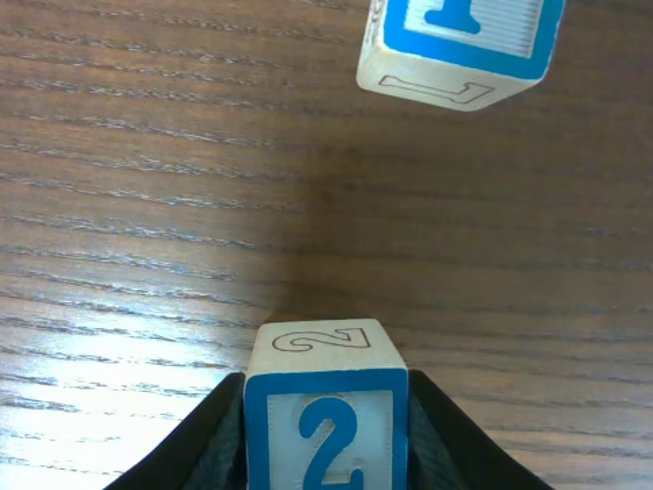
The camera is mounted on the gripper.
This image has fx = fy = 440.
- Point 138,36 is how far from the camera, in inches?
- about 4in
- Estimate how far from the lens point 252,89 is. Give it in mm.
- about 102mm
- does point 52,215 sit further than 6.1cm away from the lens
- yes
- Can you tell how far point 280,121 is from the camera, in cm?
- about 10cm
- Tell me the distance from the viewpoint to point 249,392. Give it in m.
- about 0.08m
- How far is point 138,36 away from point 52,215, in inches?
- about 2in
